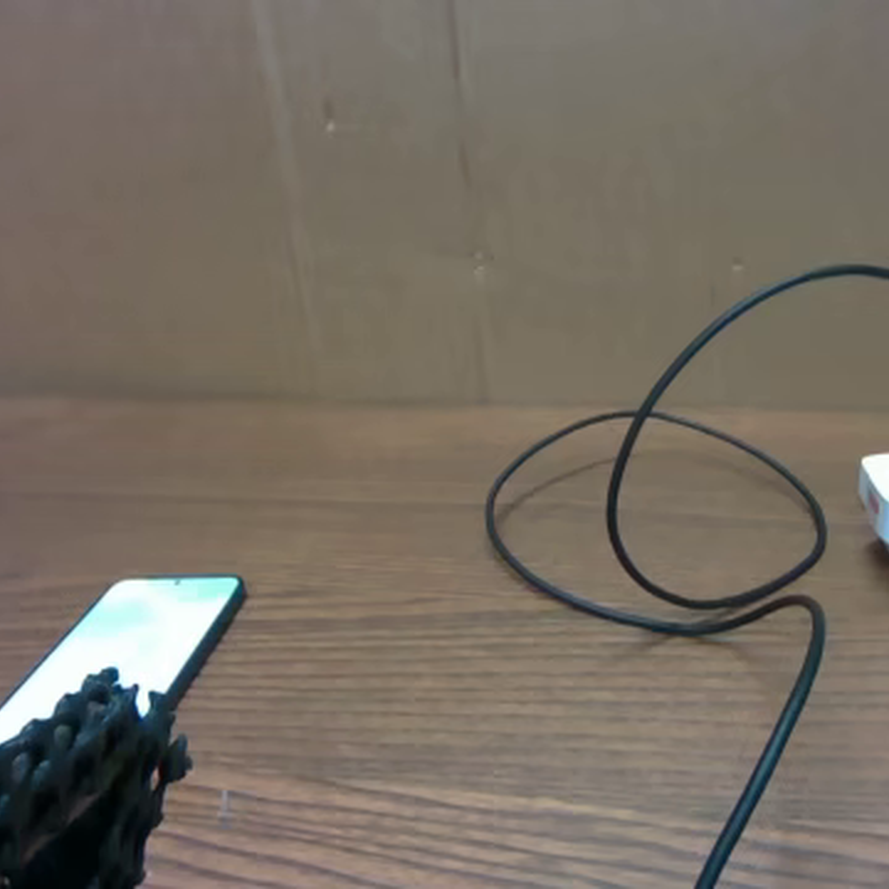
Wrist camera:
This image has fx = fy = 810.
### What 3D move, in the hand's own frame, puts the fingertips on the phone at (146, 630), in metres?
Left 0.21m; down 0.18m; forward 0.24m.

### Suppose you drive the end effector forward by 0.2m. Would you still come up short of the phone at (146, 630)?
Yes.

